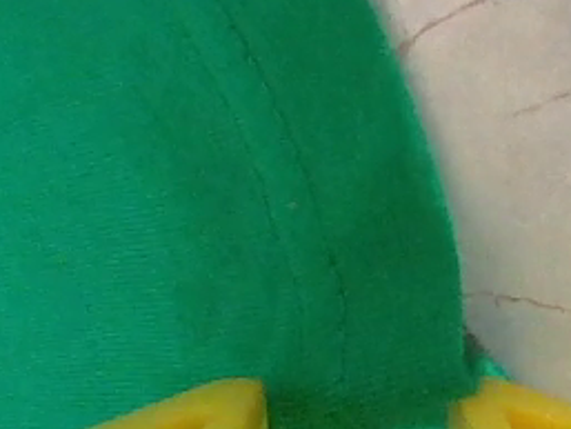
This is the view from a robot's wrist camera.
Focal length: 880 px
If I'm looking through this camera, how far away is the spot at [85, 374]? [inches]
4.5 inches

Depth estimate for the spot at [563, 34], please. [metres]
0.075 metres

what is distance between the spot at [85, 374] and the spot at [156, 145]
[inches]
1.4 inches

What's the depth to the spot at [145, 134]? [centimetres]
9.4 centimetres

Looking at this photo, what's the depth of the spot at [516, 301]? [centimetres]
9.0 centimetres

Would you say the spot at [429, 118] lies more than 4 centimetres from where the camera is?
yes

